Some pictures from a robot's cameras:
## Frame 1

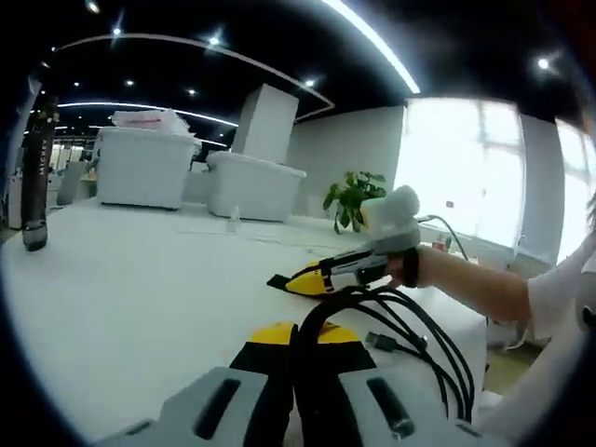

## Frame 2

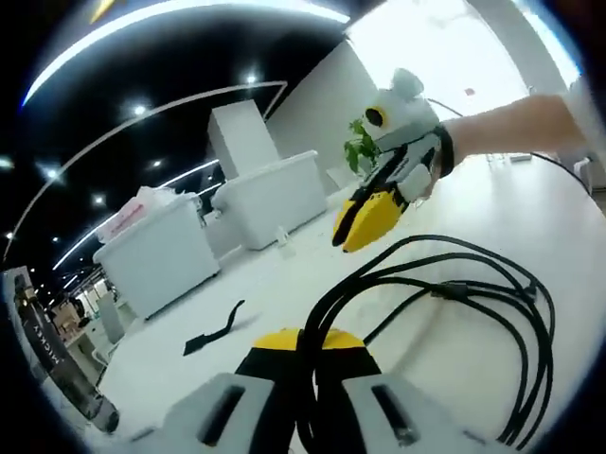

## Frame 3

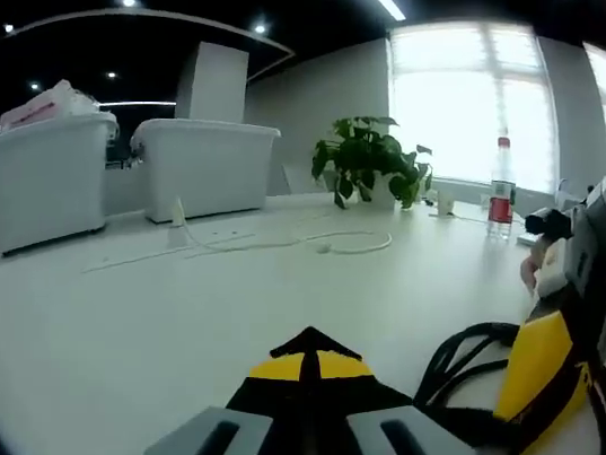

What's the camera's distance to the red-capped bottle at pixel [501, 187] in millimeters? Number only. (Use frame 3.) 370
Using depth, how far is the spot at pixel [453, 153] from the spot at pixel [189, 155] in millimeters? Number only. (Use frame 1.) 2562
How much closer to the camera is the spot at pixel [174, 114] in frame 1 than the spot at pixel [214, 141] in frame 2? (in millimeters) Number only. 2300
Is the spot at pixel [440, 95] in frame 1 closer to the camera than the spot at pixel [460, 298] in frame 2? nope
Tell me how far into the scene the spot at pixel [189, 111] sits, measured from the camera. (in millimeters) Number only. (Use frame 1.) 3626
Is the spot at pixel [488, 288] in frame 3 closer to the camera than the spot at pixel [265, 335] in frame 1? nope
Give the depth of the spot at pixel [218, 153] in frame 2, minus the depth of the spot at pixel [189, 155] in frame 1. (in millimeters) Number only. 2282
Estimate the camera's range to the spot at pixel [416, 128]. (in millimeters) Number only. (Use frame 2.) 156
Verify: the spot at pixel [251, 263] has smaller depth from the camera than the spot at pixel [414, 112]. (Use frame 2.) nope
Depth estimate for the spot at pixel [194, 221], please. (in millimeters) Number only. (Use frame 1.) 543
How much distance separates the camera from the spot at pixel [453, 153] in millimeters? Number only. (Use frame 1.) 1741
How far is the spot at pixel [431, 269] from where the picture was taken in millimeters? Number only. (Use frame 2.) 188
